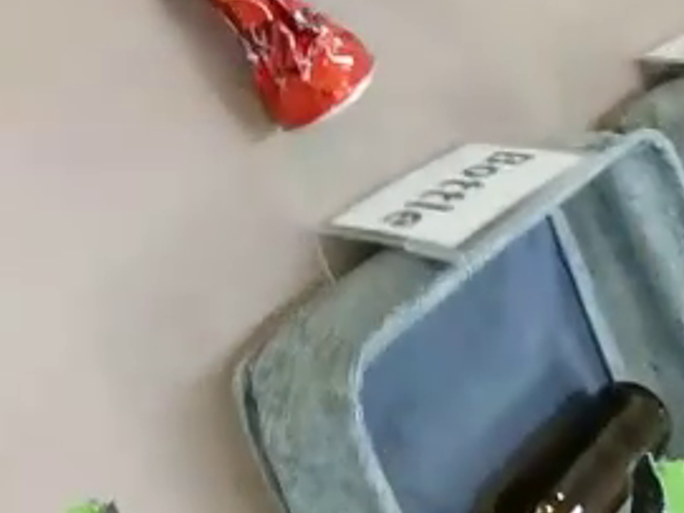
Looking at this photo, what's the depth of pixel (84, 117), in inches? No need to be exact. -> 14 in
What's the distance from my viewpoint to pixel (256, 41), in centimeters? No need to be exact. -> 38 cm
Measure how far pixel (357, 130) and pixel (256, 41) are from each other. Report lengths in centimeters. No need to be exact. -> 8 cm
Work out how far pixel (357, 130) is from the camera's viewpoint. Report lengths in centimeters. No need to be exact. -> 44 cm
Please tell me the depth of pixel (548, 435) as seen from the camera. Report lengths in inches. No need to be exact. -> 20 in
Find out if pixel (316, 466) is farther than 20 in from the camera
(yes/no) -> no
